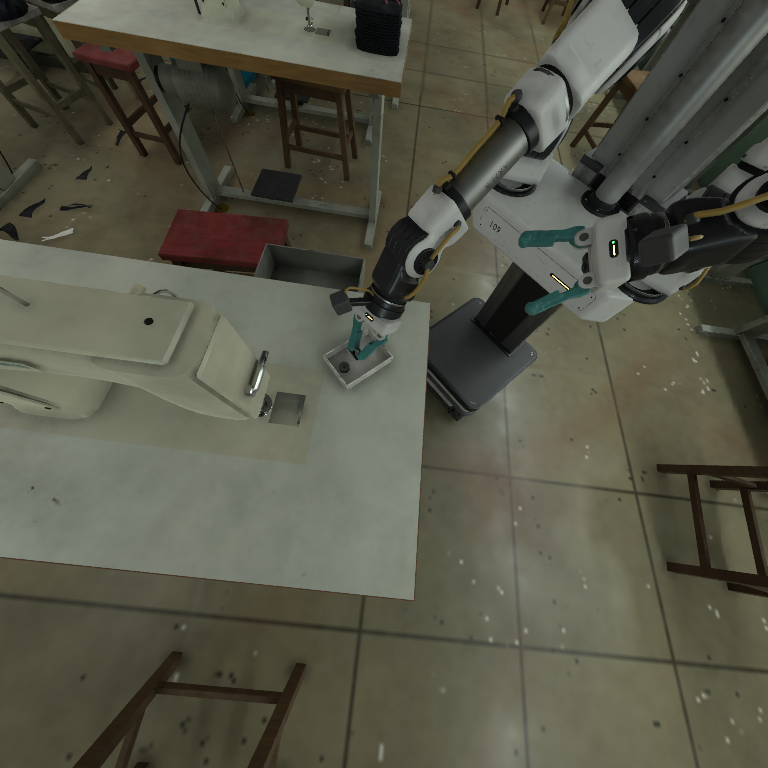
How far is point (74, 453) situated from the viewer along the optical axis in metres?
0.437

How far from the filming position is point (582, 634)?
1.037 meters

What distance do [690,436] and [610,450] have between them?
47.4 centimetres

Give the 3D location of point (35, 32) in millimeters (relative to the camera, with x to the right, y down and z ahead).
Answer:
(-2509, -2531, 1947)

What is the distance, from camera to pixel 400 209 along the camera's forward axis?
183.3 centimetres

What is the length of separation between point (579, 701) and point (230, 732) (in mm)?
1190

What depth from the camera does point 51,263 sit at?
1.851 feet

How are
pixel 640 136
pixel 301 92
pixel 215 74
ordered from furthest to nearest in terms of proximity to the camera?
pixel 301 92
pixel 215 74
pixel 640 136

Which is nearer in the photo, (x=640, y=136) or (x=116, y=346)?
(x=116, y=346)

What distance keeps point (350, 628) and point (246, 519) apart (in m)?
0.883

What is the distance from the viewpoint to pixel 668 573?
114.2 cm

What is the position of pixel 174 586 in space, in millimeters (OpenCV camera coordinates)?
(-763, 737, 984)

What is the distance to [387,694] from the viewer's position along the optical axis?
0.926 metres

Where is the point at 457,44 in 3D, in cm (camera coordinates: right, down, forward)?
(77.6, -358.5, 285.5)

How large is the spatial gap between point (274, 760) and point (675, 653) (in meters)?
1.450

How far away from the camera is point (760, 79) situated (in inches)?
16.69

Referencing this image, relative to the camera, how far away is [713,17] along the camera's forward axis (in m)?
0.426

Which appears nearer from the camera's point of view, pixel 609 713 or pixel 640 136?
pixel 640 136

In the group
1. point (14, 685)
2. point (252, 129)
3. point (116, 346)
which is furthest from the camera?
point (252, 129)

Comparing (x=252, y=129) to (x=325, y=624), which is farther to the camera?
(x=252, y=129)

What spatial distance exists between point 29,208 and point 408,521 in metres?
2.675

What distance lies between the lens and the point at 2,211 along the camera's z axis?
1540 mm

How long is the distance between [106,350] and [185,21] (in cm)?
157.7
